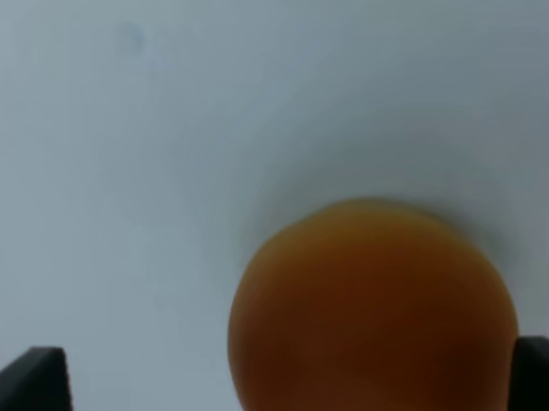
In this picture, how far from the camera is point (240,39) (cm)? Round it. about 17 centimetres
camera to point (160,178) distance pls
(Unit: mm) about 183 millimetres
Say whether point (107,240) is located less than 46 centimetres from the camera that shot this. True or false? true
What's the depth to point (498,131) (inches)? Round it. about 7 inches
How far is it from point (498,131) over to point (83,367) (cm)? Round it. about 14 centimetres
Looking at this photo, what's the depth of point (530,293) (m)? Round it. about 0.19 metres
